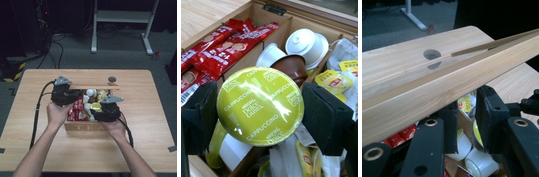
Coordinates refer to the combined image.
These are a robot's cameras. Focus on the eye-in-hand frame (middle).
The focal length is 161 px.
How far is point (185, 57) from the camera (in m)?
0.179
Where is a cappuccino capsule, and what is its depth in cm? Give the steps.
Pixel: (260, 105)
Opposite edges: (217, 106), (303, 106)
Apparent size = 303 - 217 = 86 px
True size ~ 4.7 cm
Distance = focal length * true size / apparent size = 161 * 4.7 / 86 = 8.8 cm
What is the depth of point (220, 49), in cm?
19.0
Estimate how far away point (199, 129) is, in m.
0.070
